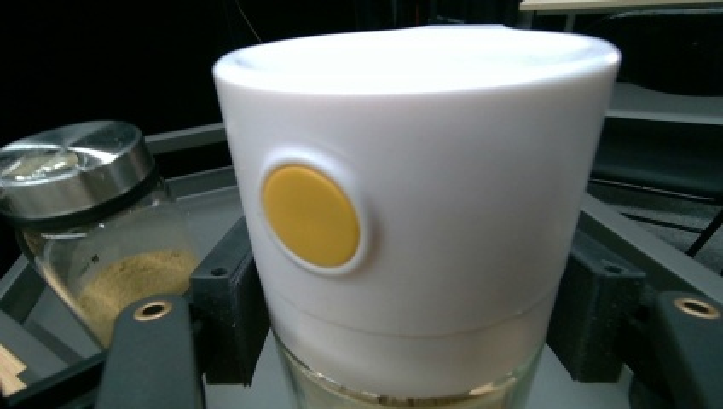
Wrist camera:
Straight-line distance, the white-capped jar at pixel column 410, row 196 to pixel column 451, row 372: 1.3 inches.
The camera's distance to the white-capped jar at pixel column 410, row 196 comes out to 1.7 inches.
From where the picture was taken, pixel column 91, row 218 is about 6.0 inches away.
